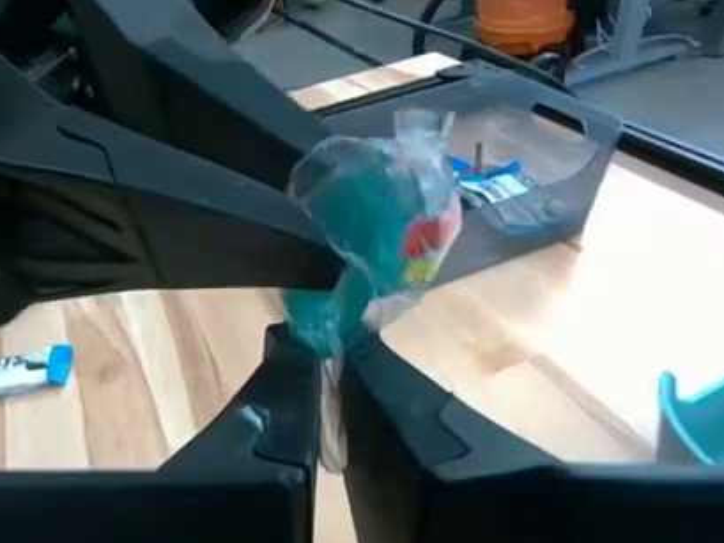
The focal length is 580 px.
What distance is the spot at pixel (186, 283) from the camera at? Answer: about 3.9 inches
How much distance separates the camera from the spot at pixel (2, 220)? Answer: about 4.0 inches
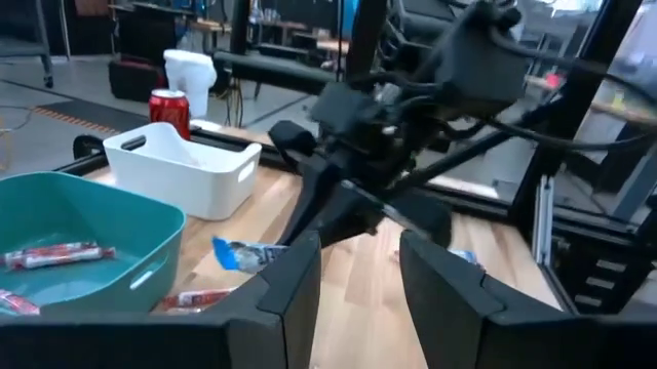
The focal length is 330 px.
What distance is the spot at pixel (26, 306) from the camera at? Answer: about 11.3 inches
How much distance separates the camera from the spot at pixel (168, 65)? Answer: about 125.9 inches
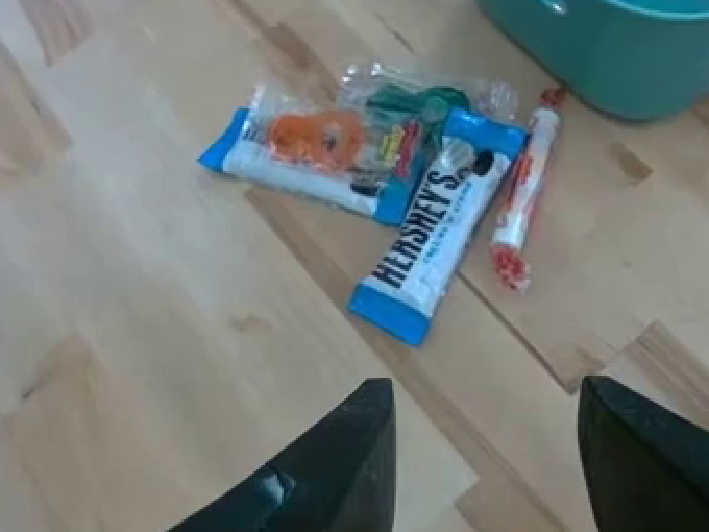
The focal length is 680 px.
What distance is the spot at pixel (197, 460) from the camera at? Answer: about 10.3 inches
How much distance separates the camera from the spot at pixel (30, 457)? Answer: about 10.9 inches
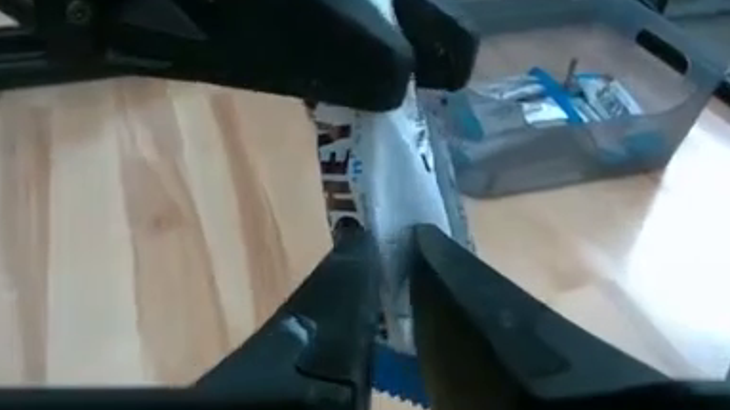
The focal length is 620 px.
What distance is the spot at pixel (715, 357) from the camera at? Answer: about 13.1 inches
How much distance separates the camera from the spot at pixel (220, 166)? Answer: about 16.4 inches
